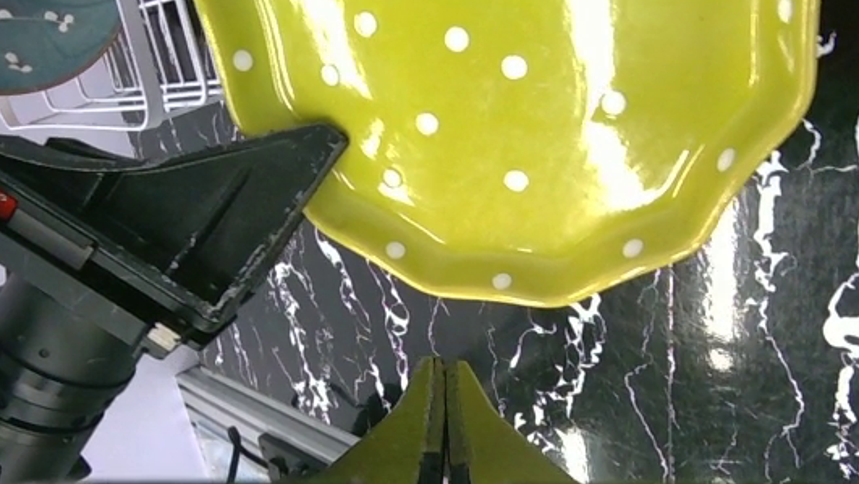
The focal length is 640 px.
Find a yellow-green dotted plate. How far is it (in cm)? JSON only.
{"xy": [555, 73], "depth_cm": 19.5}
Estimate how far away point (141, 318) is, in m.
0.218
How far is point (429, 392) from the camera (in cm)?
11.6
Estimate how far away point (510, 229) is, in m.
0.225
